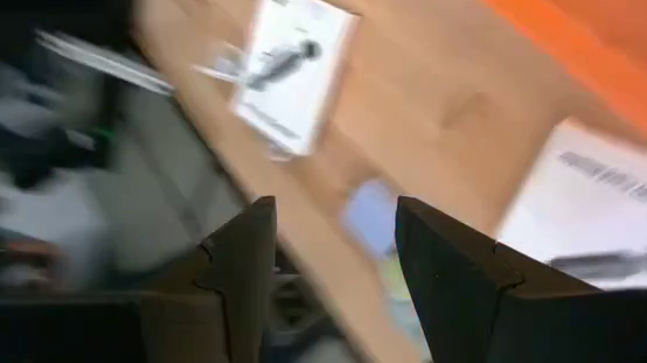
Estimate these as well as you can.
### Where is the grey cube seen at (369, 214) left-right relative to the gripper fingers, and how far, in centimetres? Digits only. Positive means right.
3.5

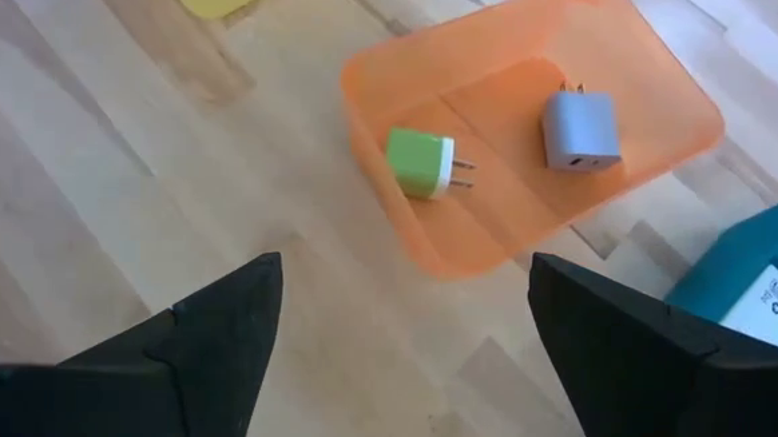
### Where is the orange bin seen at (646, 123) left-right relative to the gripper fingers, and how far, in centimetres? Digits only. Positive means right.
18.4

